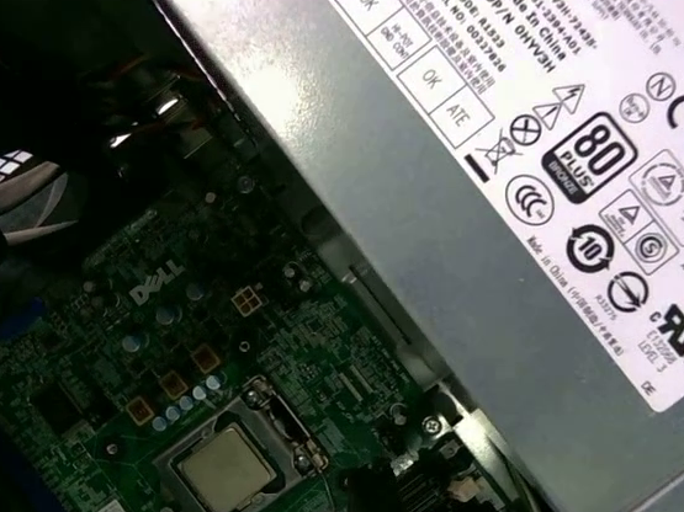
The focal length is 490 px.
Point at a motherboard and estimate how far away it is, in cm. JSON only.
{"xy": [194, 387], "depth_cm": 21.2}
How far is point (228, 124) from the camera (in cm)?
21.7
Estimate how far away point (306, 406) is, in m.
0.214
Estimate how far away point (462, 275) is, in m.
0.070
